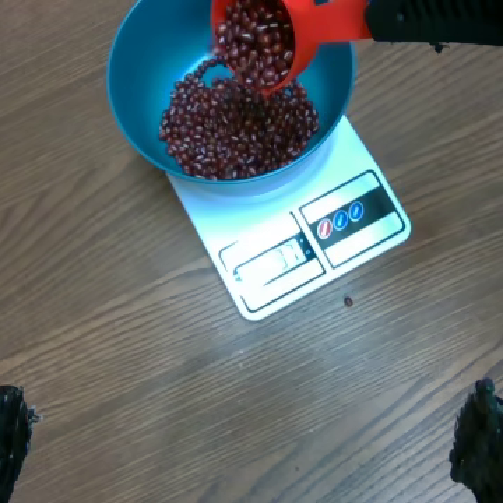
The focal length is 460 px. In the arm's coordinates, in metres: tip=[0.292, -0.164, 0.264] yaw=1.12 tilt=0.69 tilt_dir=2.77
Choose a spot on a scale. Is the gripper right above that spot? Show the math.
Scale: pixel (289, 252)
Where the gripper would land: (270, 374)
Error right in the picture ≈ 0.015 m
Error up in the picture ≈ 0.095 m
Picture right, in the arm's axes = (cos(yaw), sin(yaw)) = (cos(1.12), sin(1.12)) = (0.436, 0.900)
Picture up, in the arm's axes = (-sin(yaw), cos(yaw)) = (-0.900, 0.436)
Move = error right * picture right + error up * picture up = 0.015 * (0.436, 0.900) + 0.095 * (-0.900, 0.436) = (-0.079, 0.055) m
Goal = tip + move = (0.292, -0.164) + (-0.079, 0.055) = (0.213, -0.109) m
Distance to move = sqrt((-0.079)^2 + 0.055^2) = 0.096 m
Lined up (within 0.02 m)? 0.096 >= 0.02, so no
